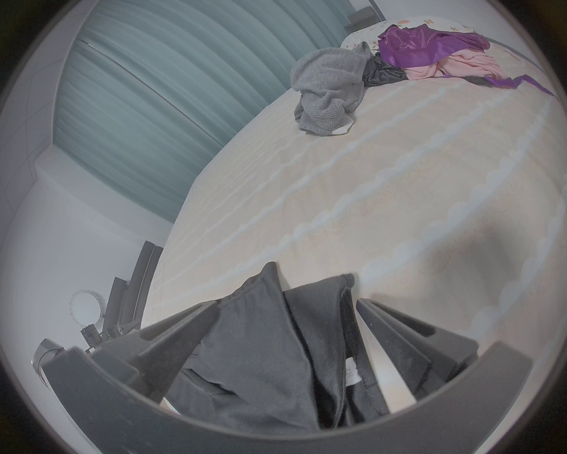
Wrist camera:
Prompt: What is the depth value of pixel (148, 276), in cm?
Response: 156.9

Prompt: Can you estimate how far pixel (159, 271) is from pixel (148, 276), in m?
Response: 1.516

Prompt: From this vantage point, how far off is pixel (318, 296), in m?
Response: 0.125

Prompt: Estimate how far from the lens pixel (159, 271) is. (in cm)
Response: 64.9

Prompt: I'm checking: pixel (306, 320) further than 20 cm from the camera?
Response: No.

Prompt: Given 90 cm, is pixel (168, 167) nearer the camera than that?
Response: No.

